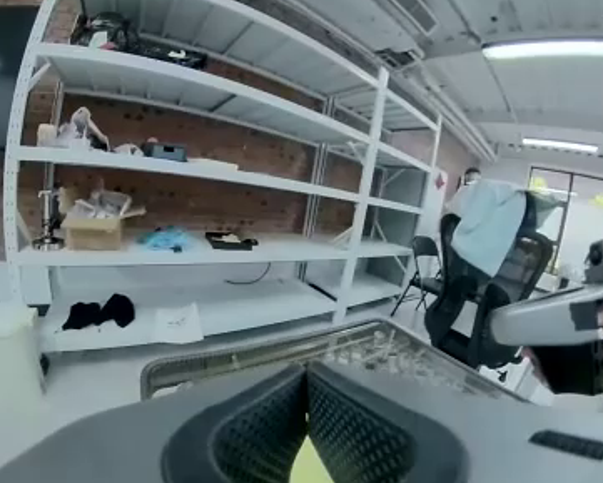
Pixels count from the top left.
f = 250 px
Straight-line distance, the surface at (104, 193) to the surface at (376, 141): 1748 millimeters.
From the surface at (266, 274) to the surface at (131, 310) it is 1127 millimeters.
In this photo, of the surface at (466, 271) and the surface at (84, 231), the one closer to the camera is the surface at (84, 231).
